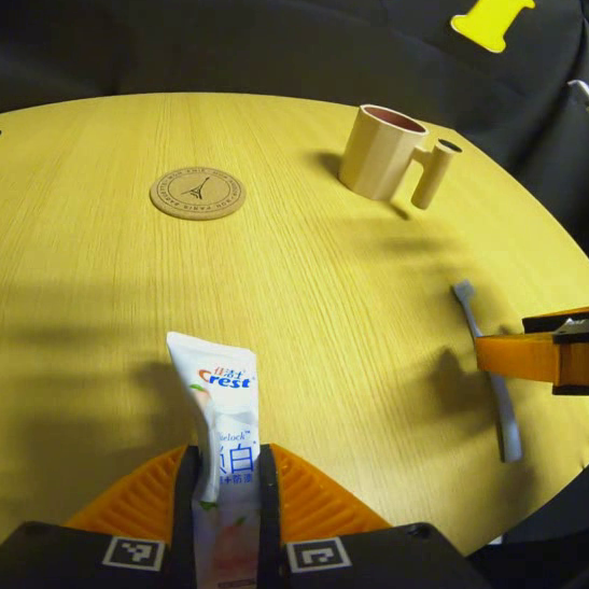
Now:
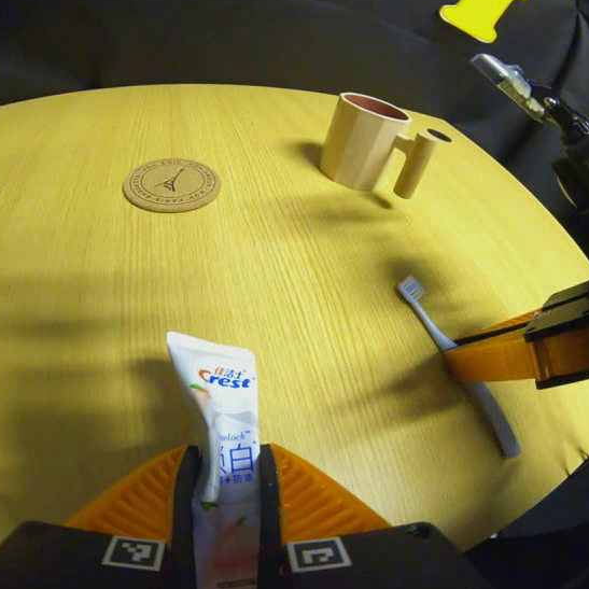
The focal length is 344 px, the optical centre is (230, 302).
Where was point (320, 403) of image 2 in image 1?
[347, 405]
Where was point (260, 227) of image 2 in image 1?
[285, 236]
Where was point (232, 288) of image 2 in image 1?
[262, 294]
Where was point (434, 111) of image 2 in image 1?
[445, 121]
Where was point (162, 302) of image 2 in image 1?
[195, 307]
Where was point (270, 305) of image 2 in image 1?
[299, 311]
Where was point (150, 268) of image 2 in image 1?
[181, 274]
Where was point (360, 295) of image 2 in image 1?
[383, 302]
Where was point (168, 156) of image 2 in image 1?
[193, 164]
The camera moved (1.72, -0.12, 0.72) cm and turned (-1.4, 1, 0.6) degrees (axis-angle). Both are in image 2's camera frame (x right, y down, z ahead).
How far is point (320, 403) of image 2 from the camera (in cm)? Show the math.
Match in image 1: (347, 405)
Lens distortion: too large to triangulate
Depth by eye ~ 19.7 cm
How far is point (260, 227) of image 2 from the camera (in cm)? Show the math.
Match in image 1: (285, 236)
Lens distortion: too large to triangulate
Depth by eye ~ 28.1 cm
